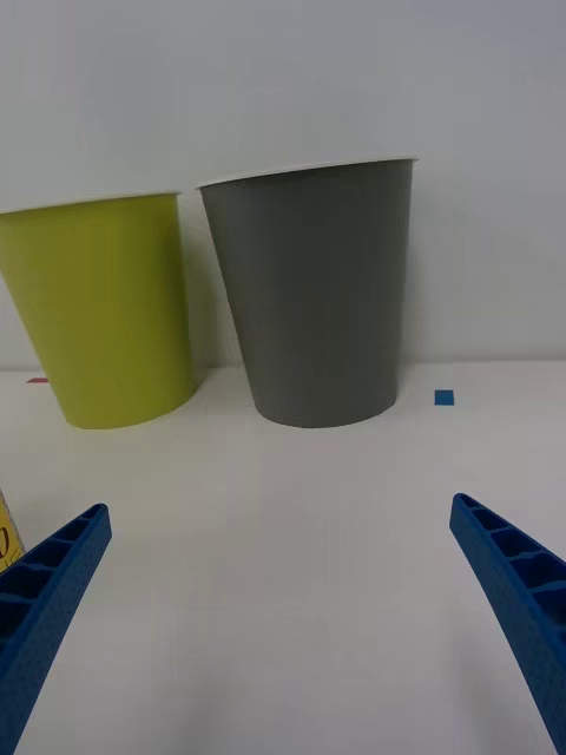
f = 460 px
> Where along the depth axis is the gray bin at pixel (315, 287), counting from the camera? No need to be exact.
0.39m.
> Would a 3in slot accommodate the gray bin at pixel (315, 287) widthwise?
No.
